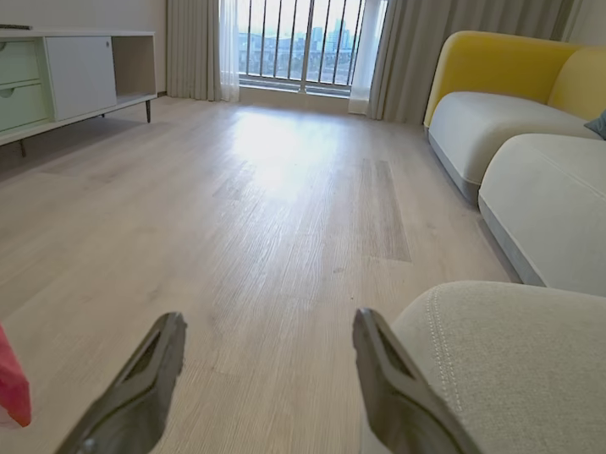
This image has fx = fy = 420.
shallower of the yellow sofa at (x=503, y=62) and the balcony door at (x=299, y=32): the yellow sofa
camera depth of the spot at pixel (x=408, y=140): 2.8m
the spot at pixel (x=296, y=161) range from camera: 2.1m
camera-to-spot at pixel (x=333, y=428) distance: 0.7m
